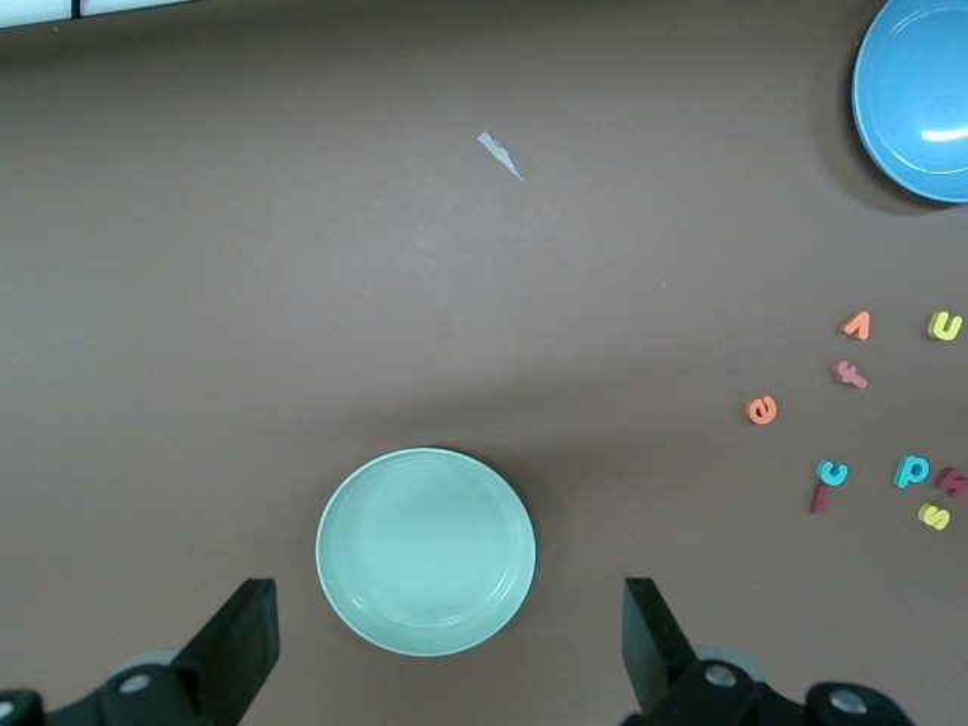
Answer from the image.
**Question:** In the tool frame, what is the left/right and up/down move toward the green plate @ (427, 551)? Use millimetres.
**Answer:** 48 millimetres to the left; 141 millimetres down

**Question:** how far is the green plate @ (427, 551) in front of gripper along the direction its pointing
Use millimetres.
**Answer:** 374 millimetres

